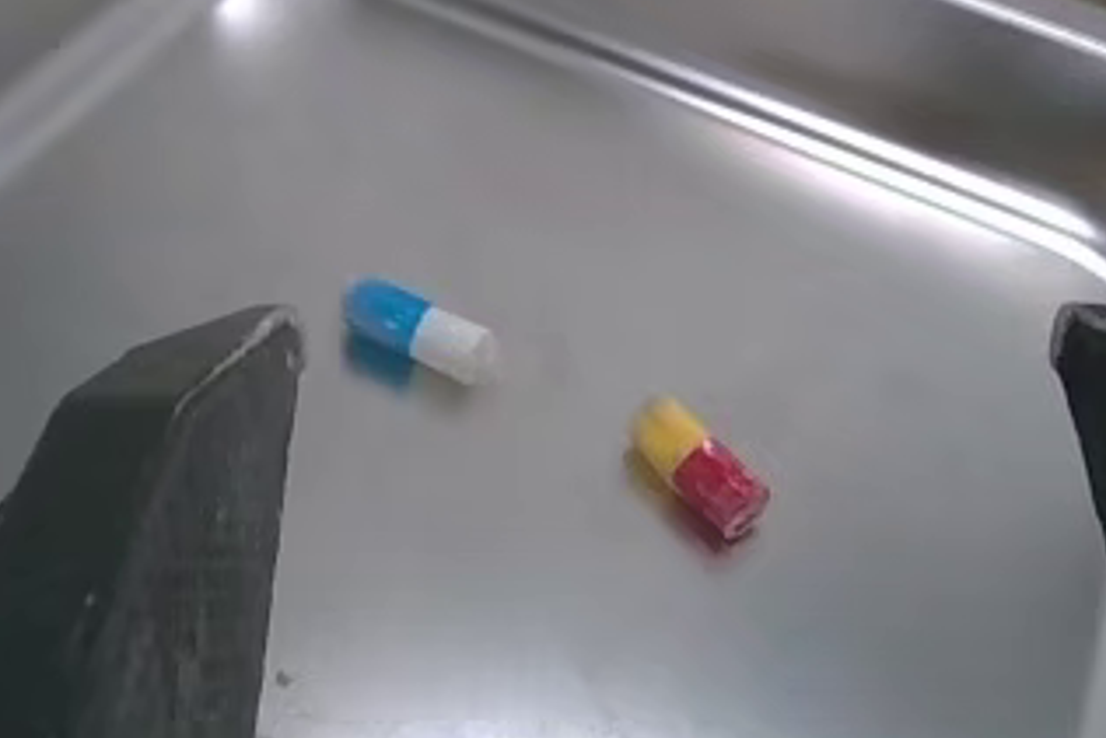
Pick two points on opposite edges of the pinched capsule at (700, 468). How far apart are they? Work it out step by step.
Real span ≈ 1.9 cm
Opposite edges: (642, 410), (753, 522)
Apparent span = √((753 − 642)² + (522 − 410)²) = 158 px
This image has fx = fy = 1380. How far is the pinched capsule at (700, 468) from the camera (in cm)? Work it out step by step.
Distance from the camera = focal length × real span ÷ apparent span = 1380 × 1.9 ÷ 158 = 16.6 cm
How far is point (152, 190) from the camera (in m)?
0.196
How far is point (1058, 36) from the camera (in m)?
0.209
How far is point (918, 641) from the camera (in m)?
0.161
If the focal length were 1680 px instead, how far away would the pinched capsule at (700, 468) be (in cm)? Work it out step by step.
Distance from the camera = focal length × real span ÷ apparent span = 1680 × 1.9 ÷ 158 = 20.2 cm
